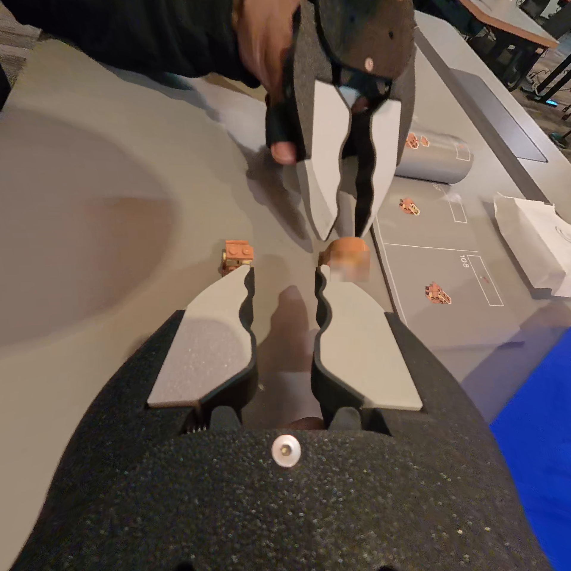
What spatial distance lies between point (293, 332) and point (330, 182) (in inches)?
4.08

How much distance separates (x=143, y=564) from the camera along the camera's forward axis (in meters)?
0.037

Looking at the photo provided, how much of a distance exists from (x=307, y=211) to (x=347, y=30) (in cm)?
9.7

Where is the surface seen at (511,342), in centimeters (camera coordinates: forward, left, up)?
(20.9, -19.8, -4.9)

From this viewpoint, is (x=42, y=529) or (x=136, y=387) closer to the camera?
(x=42, y=529)

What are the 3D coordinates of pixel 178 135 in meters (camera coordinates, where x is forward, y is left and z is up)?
(0.219, 0.098, 0.137)

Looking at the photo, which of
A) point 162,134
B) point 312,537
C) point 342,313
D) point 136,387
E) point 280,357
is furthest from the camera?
point 162,134

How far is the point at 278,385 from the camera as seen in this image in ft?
0.492

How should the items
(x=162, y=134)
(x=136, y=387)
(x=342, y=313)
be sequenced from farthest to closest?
(x=162, y=134), (x=342, y=313), (x=136, y=387)

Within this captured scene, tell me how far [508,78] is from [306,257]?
309.2cm

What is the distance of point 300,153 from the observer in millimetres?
151

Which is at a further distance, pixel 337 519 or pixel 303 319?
pixel 303 319

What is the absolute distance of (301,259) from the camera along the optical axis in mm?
195

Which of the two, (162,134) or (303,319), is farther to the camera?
(162,134)

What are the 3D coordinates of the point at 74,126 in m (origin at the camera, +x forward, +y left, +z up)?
(0.195, 0.172, 0.130)

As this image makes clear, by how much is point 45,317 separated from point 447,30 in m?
0.941

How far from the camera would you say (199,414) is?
63 millimetres

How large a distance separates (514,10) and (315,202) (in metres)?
3.157

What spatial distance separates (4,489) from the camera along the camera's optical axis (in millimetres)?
104

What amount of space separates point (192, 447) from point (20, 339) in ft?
0.476

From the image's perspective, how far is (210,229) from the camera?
18.6 cm

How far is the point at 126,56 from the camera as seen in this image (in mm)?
222

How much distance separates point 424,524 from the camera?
0.134 feet
